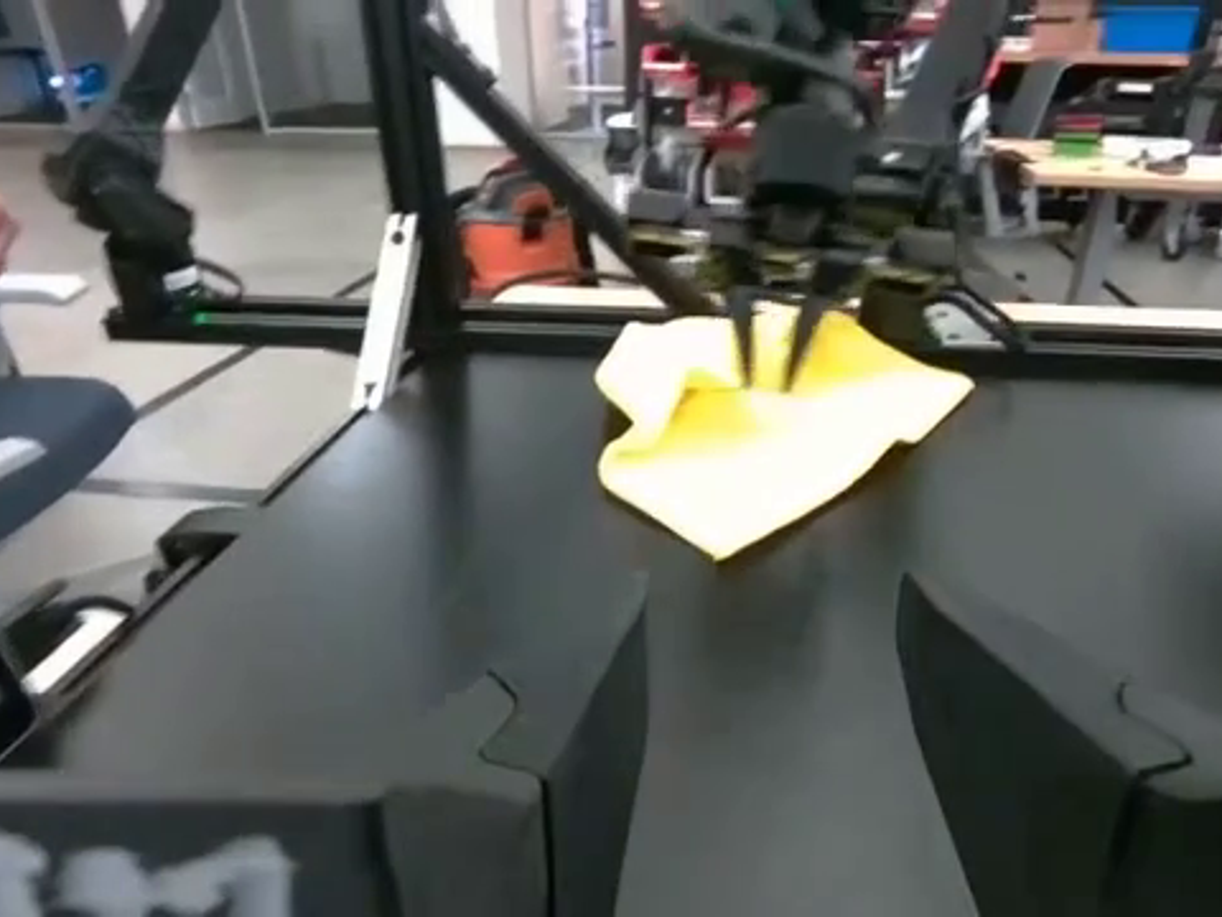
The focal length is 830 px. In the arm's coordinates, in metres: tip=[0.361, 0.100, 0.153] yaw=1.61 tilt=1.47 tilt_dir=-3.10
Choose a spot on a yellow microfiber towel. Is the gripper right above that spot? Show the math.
Yellow microfiber towel: pixel (731, 457)
Where the gripper would land: below the image
Offset right in the image ~ 0.009 m
Offset up in the image ~ 0.346 m
Image right, in the arm's axes = (cos(yaw), sin(yaw)) = (cos(1.61), sin(1.61)) = (-0.039, 0.999)
Image up, in the arm's axes = (-sin(yaw), cos(yaw)) = (-0.999, -0.039)
Move = offset right * image right + offset up * image up = 0.009 * (-0.039, 0.999) + 0.346 * (-0.999, -0.039) = (-0.346, -0.005) m
New position = tip + move = (0.361, 0.100) + (-0.346, -0.005) = (0.015, 0.095) m
Distance to move = sqrt((-0.346)**2 + (-0.005)**2) = 0.346 m
Lined up (within 0.02 m)? 0.346 >= 0.02, so no
